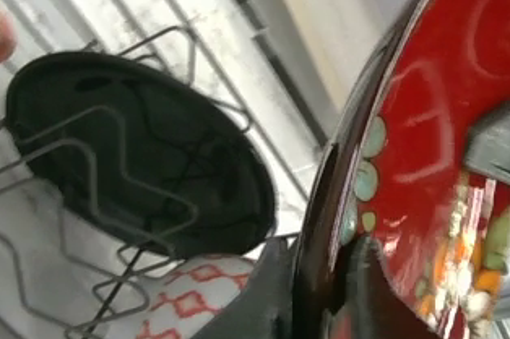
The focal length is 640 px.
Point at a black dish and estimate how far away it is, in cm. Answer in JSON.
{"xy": [172, 156], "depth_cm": 32.6}
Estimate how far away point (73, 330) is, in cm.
34.5
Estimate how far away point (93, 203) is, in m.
0.348
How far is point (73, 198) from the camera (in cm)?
35.6
